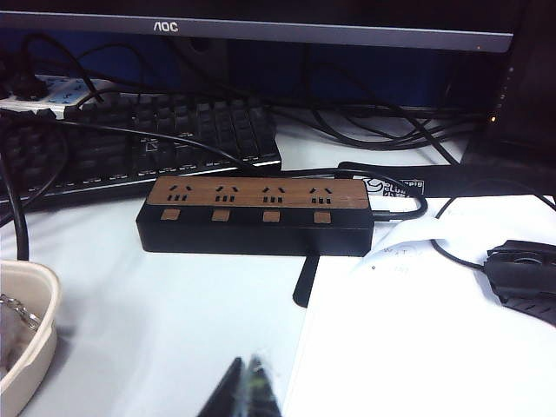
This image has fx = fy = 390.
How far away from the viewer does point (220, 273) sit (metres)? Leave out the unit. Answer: 0.319
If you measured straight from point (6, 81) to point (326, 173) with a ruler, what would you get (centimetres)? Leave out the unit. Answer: 42.4
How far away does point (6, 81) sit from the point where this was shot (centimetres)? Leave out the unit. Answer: 50.2
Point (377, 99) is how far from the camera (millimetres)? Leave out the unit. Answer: 522
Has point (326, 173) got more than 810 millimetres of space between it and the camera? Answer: Nope
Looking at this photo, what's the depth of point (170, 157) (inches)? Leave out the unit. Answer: 15.0
